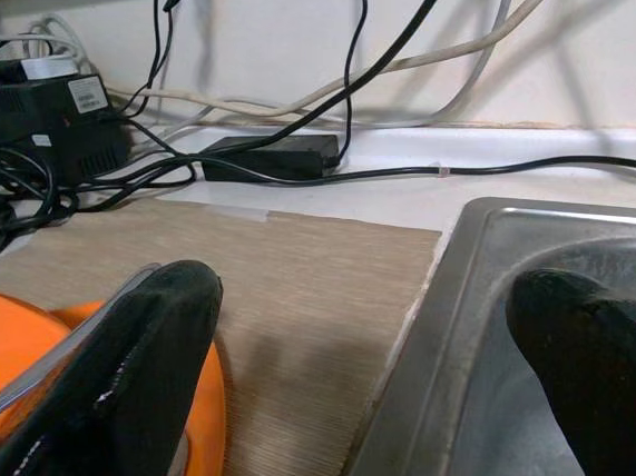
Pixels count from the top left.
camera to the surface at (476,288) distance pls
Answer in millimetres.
Depth: 250 mm.
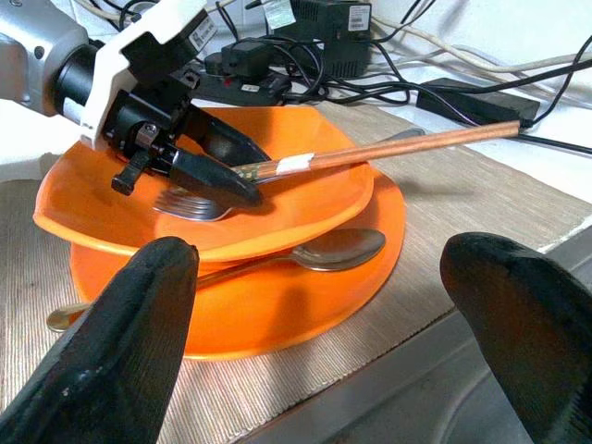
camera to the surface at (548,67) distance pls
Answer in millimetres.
Depth: 402 mm.
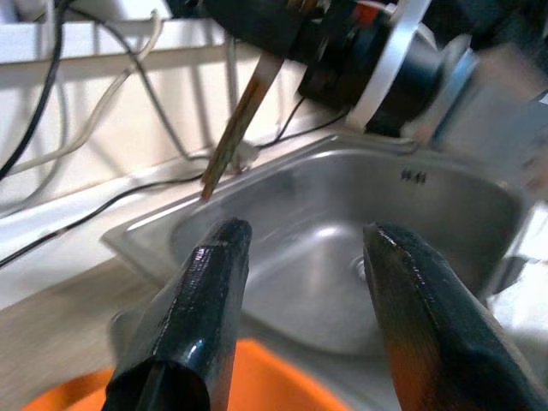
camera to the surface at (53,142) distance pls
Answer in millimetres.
Depth: 422 mm.
